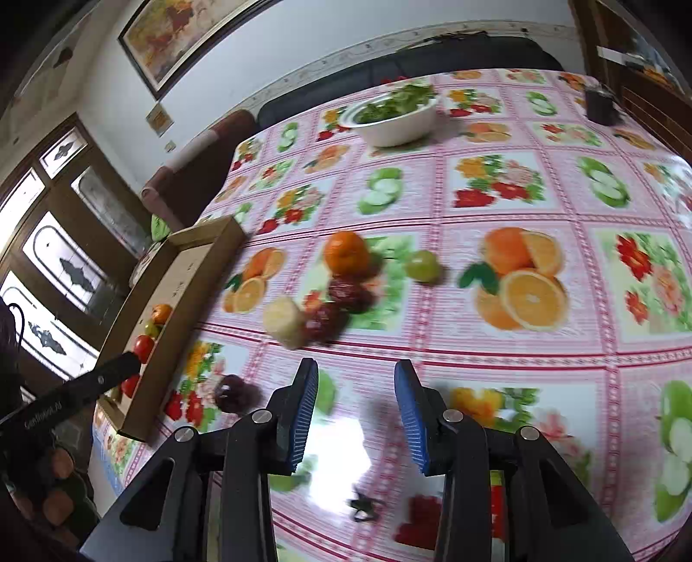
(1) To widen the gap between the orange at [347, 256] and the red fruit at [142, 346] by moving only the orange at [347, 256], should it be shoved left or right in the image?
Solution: right
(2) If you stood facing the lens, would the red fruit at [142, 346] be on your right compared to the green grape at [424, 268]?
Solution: yes
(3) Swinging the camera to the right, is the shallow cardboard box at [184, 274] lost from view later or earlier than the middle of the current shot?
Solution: earlier
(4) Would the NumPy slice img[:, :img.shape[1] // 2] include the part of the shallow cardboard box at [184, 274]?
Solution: yes
